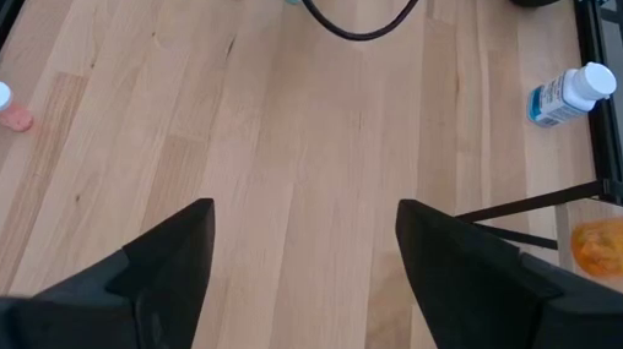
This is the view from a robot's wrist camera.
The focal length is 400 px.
The gap between the jaw tips and the orange bottle at (616, 244) is about 279 mm.
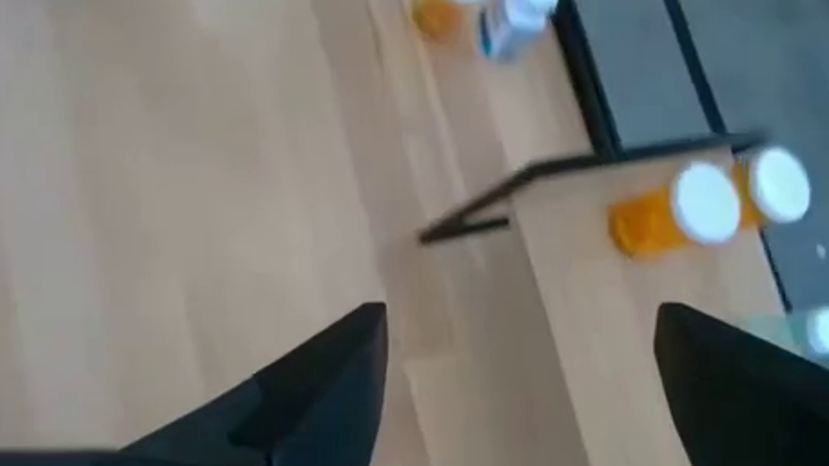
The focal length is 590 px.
The gap between the jaw tips and the orange bottle at (686, 214) is about 240 mm.
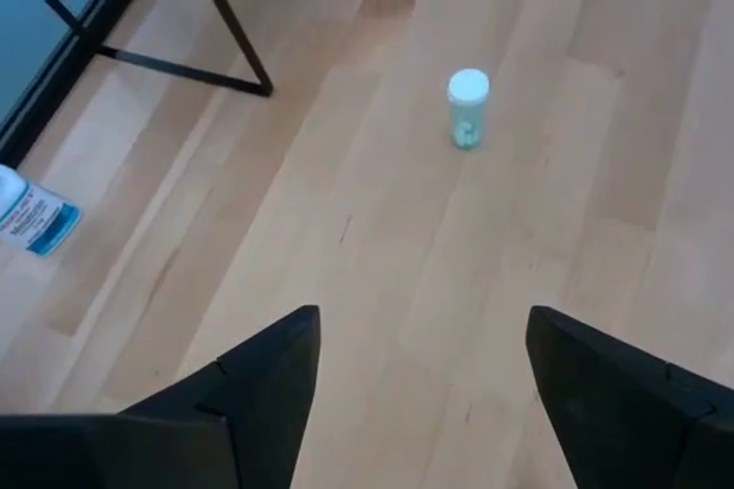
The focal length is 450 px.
The gap between the jaw tips and the small bottle at (2, 206) is about 357 mm.
